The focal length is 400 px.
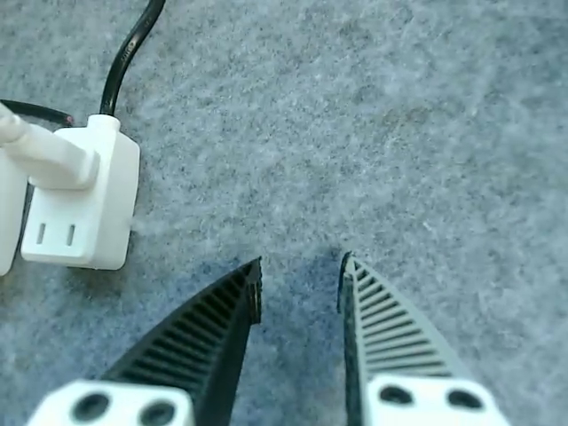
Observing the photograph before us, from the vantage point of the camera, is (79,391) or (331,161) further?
(331,161)

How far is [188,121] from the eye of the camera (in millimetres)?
192

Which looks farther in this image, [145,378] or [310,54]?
[310,54]

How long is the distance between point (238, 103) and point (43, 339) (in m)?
0.139

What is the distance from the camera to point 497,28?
16.2 centimetres

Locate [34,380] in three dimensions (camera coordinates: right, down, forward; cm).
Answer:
(-11.0, 7.3, 17.8)

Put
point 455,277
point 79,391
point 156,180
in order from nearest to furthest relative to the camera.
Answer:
point 79,391, point 455,277, point 156,180

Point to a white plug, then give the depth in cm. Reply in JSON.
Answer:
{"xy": [49, 155], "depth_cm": 15.2}

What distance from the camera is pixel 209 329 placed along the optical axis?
4.05 inches

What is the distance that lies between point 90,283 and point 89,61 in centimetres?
12.3

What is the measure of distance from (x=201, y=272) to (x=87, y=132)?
8.0cm

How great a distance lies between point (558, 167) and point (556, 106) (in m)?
0.024

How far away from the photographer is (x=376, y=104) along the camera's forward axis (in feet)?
0.553

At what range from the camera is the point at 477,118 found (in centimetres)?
15.6

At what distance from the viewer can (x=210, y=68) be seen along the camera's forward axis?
197 millimetres

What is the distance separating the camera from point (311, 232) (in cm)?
16.2

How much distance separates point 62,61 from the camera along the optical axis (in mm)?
226

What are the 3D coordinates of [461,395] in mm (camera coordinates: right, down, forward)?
(34, 34, 77)
